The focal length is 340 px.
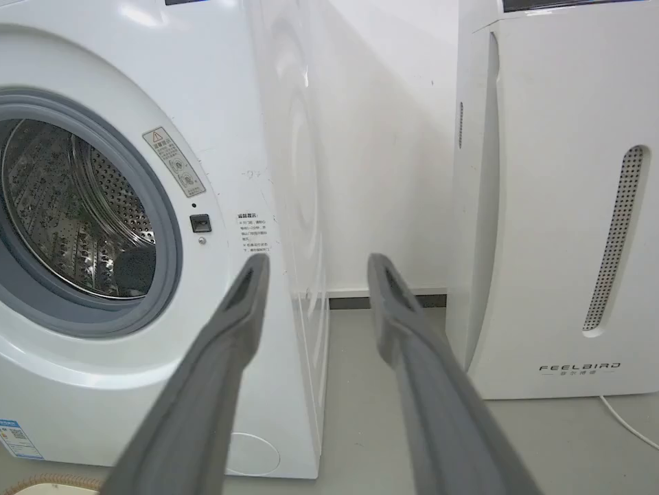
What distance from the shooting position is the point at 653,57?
0.409 m

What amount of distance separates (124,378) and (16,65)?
431mm

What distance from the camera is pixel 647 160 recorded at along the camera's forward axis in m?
0.462

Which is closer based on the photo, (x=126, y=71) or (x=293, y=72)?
(x=126, y=71)

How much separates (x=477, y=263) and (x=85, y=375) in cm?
66.9

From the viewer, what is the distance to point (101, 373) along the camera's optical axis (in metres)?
0.507

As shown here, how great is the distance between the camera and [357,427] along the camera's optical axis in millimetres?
675

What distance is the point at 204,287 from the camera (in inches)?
16.99

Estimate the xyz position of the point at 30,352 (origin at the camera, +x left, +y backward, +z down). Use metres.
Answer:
(0.476, -0.503, 0.167)

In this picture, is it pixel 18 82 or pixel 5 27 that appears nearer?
pixel 5 27

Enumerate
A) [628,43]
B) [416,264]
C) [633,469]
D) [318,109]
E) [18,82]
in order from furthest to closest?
[416,264] > [318,109] > [633,469] > [628,43] > [18,82]

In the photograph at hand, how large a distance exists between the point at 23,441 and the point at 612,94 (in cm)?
109.8

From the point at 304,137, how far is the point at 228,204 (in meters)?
0.326

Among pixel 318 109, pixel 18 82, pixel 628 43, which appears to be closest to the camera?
pixel 18 82

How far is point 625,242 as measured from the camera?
0.513 m

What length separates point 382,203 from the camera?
90.5 centimetres

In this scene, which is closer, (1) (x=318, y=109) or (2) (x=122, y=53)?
(2) (x=122, y=53)

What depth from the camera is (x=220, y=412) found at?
71 millimetres

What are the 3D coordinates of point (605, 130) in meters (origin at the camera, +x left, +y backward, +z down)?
(-0.363, -0.449, -0.153)

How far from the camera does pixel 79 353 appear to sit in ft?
1.640

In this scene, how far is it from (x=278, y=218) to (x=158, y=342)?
0.910ft

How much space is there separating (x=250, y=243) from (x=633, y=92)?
1.686 feet

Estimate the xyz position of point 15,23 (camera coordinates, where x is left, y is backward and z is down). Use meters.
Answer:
(0.307, -0.298, -0.220)
